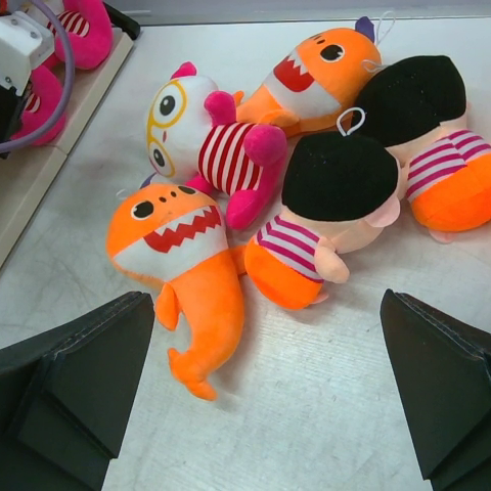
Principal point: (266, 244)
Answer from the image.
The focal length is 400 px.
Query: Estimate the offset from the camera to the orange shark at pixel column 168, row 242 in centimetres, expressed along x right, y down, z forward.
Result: -9.4, -0.1, 38.3
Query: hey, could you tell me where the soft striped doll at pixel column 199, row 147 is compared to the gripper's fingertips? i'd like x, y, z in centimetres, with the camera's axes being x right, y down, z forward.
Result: -6.9, -12.2, 28.4
